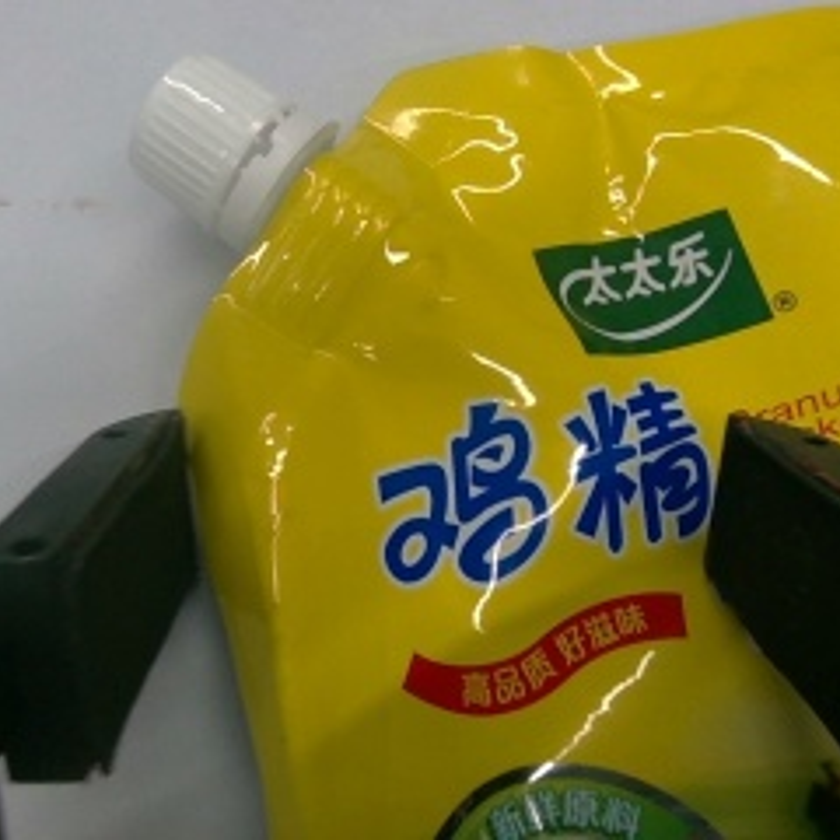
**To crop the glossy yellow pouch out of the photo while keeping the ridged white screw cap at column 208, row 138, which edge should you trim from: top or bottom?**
bottom

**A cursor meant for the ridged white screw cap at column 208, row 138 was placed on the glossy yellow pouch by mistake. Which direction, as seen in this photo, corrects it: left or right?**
left

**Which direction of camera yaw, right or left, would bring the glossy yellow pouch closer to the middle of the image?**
right

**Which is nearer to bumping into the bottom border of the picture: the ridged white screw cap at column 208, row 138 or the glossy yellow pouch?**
the glossy yellow pouch

